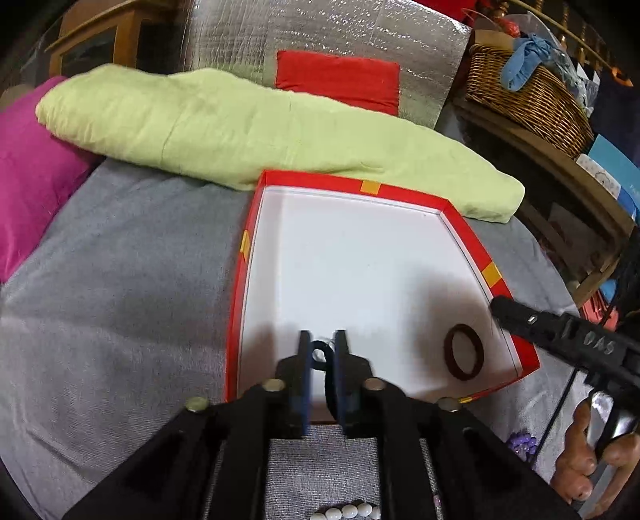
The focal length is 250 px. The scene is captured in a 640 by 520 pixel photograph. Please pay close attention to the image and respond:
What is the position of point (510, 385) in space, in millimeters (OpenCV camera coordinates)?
(185, 107, 165)

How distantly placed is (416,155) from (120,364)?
451 mm

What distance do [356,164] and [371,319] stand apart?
0.695ft

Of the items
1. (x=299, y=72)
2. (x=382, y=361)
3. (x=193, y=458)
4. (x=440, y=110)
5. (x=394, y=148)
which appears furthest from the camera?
(x=440, y=110)

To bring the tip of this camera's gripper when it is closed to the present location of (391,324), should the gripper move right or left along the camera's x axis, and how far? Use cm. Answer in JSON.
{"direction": "right", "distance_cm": 5.7}

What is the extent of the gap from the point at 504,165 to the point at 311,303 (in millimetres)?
1054

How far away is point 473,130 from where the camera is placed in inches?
29.90

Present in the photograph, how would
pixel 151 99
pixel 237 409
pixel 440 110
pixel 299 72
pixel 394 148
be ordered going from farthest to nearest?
pixel 440 110
pixel 299 72
pixel 394 148
pixel 151 99
pixel 237 409

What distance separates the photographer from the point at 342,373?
0.277 feet

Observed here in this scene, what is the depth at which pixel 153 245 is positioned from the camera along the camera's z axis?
19.6cm

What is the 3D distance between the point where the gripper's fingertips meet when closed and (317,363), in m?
0.024

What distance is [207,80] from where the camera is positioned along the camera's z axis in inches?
13.74

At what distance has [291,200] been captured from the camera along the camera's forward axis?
27.5cm

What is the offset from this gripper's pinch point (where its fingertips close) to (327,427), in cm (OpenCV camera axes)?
(0.5, 6.0, 0.0)

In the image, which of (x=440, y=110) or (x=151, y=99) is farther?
(x=440, y=110)

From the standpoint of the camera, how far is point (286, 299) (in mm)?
185

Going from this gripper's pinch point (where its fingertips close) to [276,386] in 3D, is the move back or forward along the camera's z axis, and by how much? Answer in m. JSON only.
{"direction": "back", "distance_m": 0.055}

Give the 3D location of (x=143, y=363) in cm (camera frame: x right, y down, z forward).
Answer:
(-12.1, 6.1, 12.9)

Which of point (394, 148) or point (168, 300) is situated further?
point (394, 148)

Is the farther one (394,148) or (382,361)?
(394,148)

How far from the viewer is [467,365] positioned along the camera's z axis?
0.557ft

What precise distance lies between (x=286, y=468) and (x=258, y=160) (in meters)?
0.291

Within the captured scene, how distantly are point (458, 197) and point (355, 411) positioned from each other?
381 mm

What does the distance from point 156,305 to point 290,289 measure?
0.360 feet

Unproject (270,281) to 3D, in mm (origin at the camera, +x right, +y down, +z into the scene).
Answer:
(-39, 6, 194)

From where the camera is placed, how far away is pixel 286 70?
56.9 centimetres

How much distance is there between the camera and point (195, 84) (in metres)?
0.315
